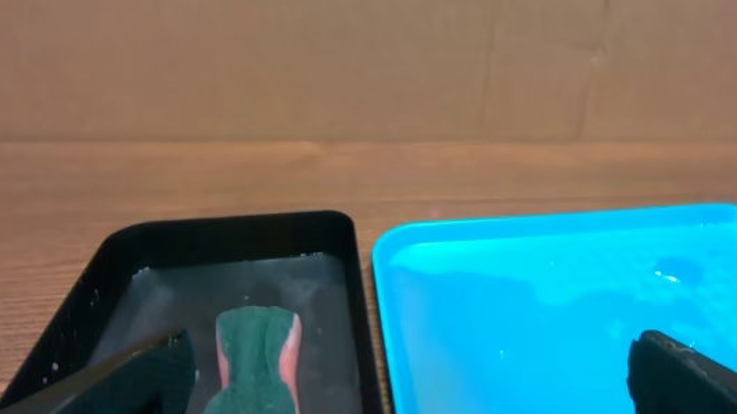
<question>How deep is the tray located at (520, 298) relative to the fingertips, in the gripper's pointing direction?
(A) 0.209 m (B) 0.438 m (C) 0.100 m</question>
<answer>(A)</answer>
<question>Tell me how much farther the gripper must advance to line up with the sponge located at (252, 409).
(A) 0.045 m (B) 0.086 m</question>
<answer>(B)</answer>
<question>What planar nudge makes the fingers point straight at the sponge located at (252, 409)?
(A) left 0.082 m / up 0.130 m (B) right 0.082 m / up 0.130 m (C) right 0.082 m / down 0.130 m (D) left 0.082 m / down 0.130 m</question>
<answer>(D)</answer>
<question>Should the jaws be shifted right to match up with the tray located at (520, 298)?
(A) Yes (B) No</question>
<answer>(A)</answer>
